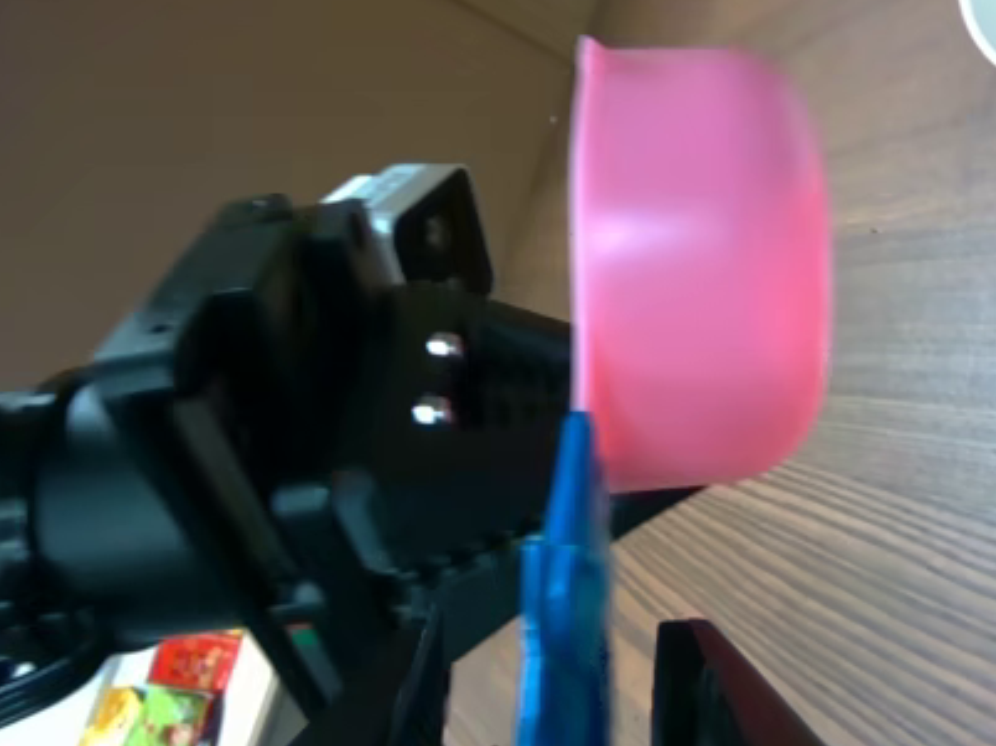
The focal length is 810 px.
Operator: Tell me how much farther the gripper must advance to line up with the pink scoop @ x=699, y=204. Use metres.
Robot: 0.034 metres
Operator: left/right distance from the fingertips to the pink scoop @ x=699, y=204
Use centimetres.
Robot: 1.8 centimetres to the right
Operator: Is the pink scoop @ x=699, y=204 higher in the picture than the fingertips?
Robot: yes
